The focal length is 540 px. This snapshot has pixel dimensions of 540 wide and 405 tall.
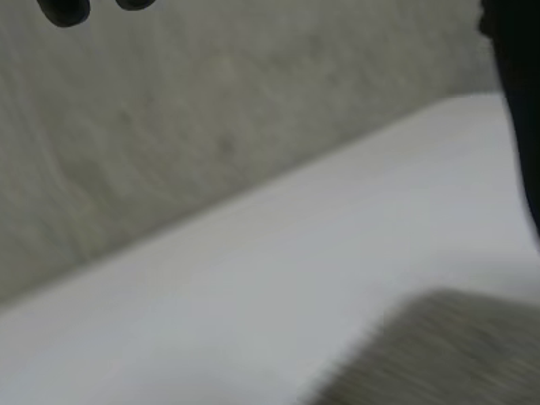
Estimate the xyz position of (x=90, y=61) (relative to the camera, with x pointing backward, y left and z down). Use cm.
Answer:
(-62.1, 20.8, -16.4)

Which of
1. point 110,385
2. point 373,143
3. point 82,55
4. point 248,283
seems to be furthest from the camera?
point 373,143

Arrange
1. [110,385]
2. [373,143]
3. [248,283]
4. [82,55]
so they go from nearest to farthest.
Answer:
1. [110,385]
2. [248,283]
3. [82,55]
4. [373,143]

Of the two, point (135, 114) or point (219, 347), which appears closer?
point (219, 347)

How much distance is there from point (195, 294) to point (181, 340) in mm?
73

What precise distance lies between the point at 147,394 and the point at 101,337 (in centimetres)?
11.6

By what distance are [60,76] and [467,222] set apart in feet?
1.526

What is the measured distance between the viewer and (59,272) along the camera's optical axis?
0.638 m

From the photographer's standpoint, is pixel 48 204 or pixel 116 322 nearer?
pixel 116 322

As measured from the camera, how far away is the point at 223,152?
72.1 centimetres

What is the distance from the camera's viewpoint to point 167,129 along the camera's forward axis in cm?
67.9

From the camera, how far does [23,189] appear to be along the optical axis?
60.6 centimetres

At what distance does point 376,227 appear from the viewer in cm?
52.9

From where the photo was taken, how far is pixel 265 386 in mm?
363

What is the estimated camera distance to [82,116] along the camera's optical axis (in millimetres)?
626

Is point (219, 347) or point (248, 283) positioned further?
point (248, 283)

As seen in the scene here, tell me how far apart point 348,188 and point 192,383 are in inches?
13.12

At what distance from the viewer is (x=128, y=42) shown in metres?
0.639

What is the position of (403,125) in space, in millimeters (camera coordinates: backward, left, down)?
(-830, -211, -122)

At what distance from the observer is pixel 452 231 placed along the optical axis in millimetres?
479

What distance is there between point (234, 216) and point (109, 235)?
0.152m

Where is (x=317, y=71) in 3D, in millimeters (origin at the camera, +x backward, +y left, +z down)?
(-779, -71, -195)

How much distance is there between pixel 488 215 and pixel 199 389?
29.6 centimetres
